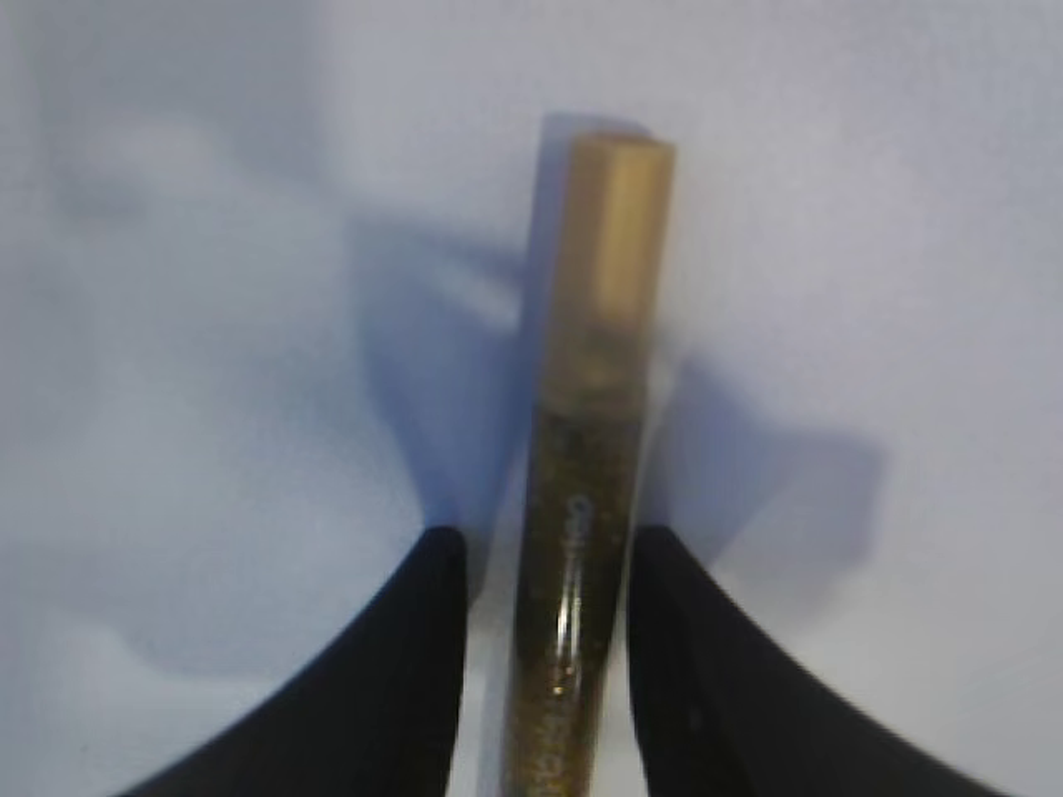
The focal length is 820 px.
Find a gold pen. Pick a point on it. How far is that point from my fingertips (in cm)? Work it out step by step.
Where the fingertips would meet: pixel (548, 587), depth ≈ 12.0 cm
Gold pen: pixel (592, 389), depth ≈ 9.6 cm
Ahead = object depth − fingertip depth = 9.6 − 12.0 = -2.4 cm
Right of the fingertips ≈ 0.5 cm
Down from the fingertips ≈ -3.0 cm
Total distance = √(ahead² + right² + down²) = √((-2.4)² + 0.5² + (-3.0)²) = 3.9 cm
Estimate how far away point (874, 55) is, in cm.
9.3
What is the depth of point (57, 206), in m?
0.099
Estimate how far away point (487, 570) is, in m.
0.119
